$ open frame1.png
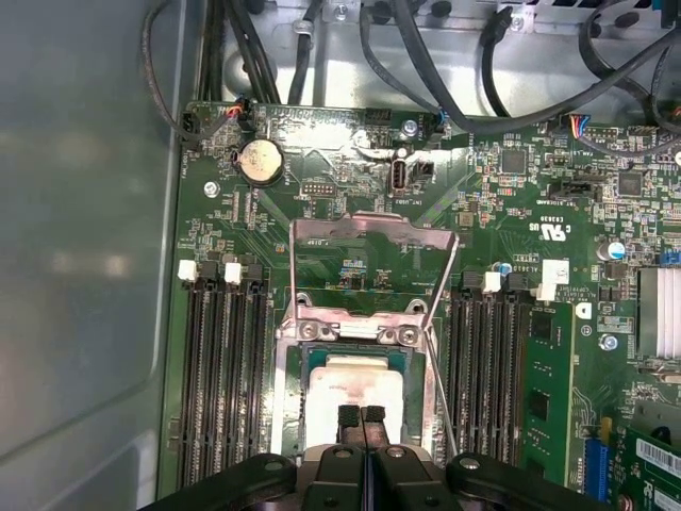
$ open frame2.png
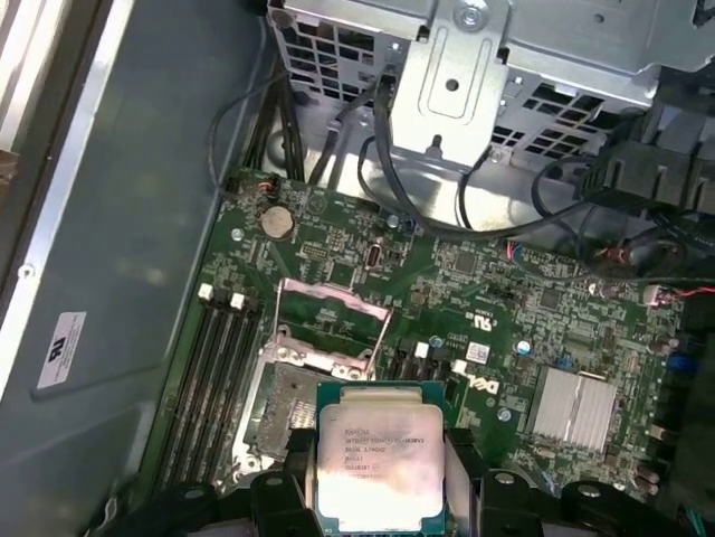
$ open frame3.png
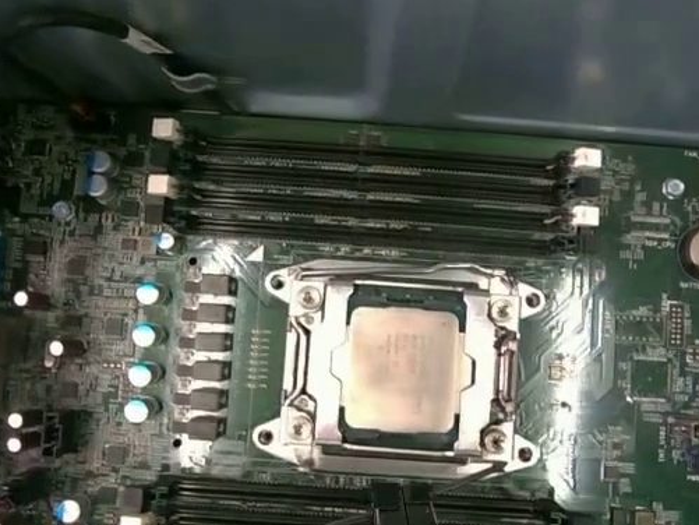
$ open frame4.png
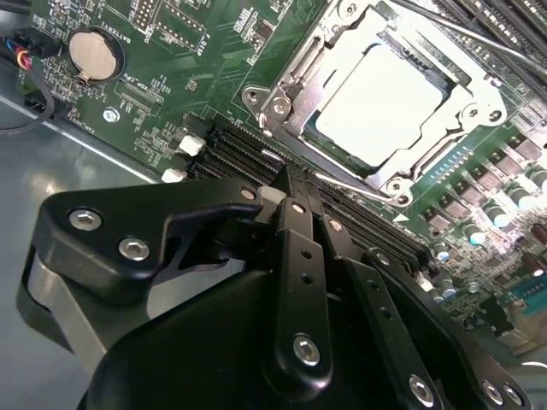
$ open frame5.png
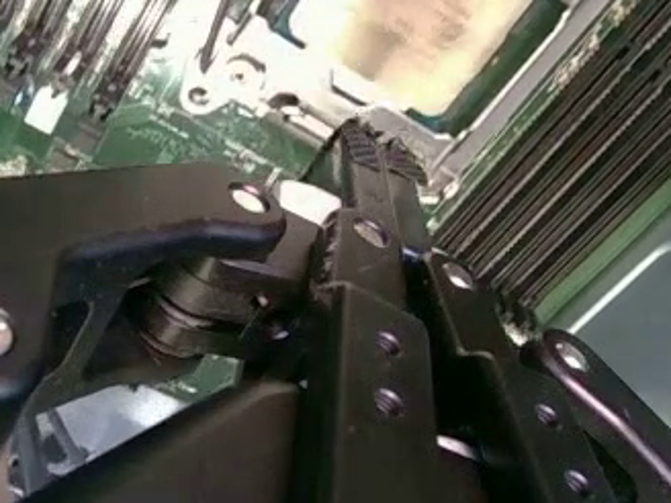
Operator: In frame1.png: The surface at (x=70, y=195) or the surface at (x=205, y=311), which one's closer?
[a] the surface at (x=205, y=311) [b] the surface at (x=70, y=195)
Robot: b
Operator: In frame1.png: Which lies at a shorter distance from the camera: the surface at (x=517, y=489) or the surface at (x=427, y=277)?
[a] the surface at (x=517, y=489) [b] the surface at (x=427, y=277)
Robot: a
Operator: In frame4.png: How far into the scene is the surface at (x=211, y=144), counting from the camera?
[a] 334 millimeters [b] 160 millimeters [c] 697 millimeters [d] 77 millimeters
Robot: b
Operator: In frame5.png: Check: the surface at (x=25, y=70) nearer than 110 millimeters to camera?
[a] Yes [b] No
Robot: b
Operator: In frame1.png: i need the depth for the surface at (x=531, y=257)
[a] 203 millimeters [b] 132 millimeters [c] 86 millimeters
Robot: a
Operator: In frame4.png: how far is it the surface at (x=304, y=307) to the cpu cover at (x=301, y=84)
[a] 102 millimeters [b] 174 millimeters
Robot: a
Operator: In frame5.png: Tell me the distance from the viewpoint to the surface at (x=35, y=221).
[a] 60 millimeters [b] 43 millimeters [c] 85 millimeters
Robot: c
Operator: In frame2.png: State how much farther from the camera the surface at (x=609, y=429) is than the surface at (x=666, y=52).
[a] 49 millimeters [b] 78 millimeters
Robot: b
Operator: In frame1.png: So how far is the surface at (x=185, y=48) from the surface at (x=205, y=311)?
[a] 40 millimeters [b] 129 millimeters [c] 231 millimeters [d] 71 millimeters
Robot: b
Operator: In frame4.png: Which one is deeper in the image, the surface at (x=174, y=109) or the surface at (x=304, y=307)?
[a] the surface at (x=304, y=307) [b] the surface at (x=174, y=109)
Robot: b
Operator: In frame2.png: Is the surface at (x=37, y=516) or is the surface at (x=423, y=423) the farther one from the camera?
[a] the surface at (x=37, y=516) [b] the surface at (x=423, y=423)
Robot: a
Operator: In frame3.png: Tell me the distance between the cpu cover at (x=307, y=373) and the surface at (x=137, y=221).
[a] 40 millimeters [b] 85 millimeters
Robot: b
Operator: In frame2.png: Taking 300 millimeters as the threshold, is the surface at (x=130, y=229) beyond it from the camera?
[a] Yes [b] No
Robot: b
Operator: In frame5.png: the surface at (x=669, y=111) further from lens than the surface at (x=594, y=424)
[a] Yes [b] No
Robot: a
